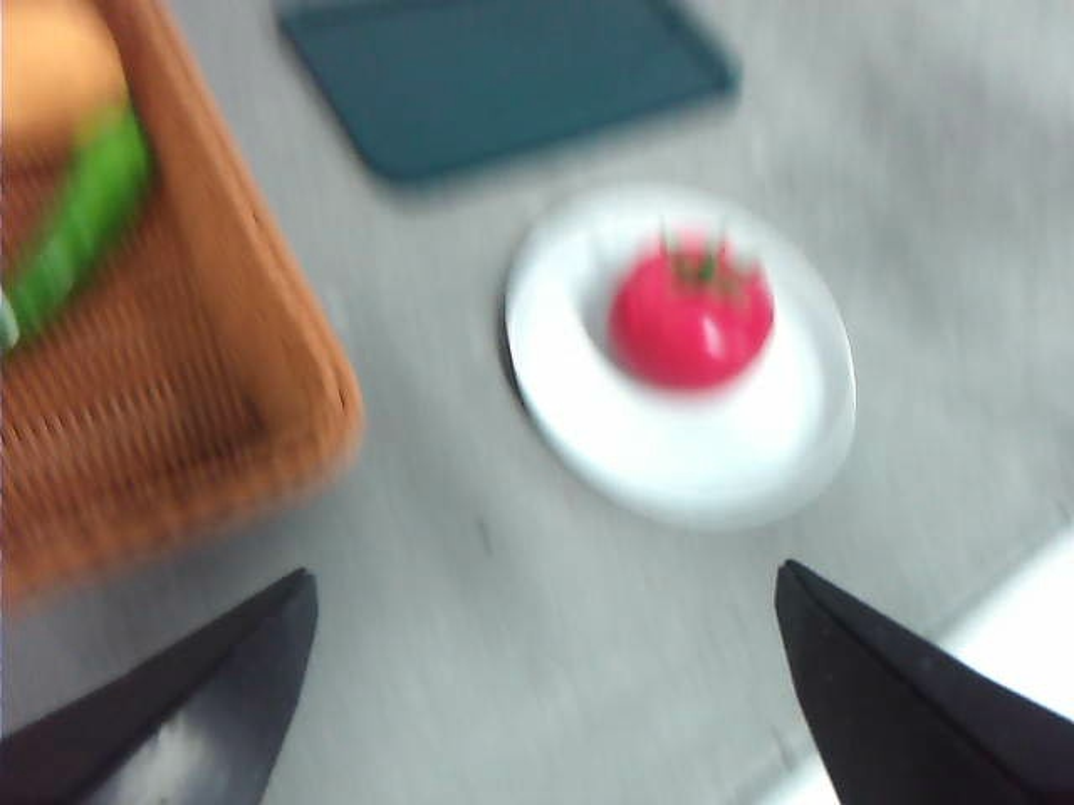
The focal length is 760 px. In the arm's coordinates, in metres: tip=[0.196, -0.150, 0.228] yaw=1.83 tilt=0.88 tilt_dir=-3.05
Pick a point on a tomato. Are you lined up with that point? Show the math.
Tomato: at (690, 314)
Spot straight below the gripper: (447, 731)
Gap right in the picture ≈ 0.097 m
Gap up in the picture ≈ 0.175 m
Picture right, in the arm's axes = (cos(yaw), sin(yaw)) = (cos(1.83), sin(1.83)) = (-0.256, 0.967)
Picture up, in the arm's axes = (-sin(yaw), cos(yaw)) = (-0.967, -0.256)
Move = gap right · picture right + gap up · picture up = 0.097 · (-0.256, 0.967) + 0.175 · (-0.967, -0.256) = (-0.194, 0.049) m
New position = tip + move = (0.196, -0.150) + (-0.194, 0.049) = (0.002, -0.101) m
Length of the move = √((-0.194)² + 0.049²) = 0.200 m
Lined up (within 0.02 m)? 0.200 ≥ 0.02, so no
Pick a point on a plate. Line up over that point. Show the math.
Plate: at (739, 462)
Spot straight below the gripper: (447, 731)
Gap right in the picture ≈ 0.137 m
Gap up in the picture ≈ 0.126 m
Picture right, in the arm's axes = (cos(yaw), sin(yaw)) = (cos(1.83), sin(1.83)) = (-0.256, 0.967)
Picture up, in the arm's axes = (-sin(yaw), cos(yaw)) = (-0.967, -0.256)
Move = gap right · picture right + gap up · picture up = 0.137 · (-0.256, 0.967) + 0.126 · (-0.967, -0.256) = (-0.157, 0.100) m
New position = tip + move = (0.196, -0.150) + (-0.157, 0.100) = (0.039, -0.050) m
Length of the move = √((-0.157)² + 0.100²) = 0.186 m
Already lined up (within 0.02 m)? 0.186 ≥ 0.02, so no
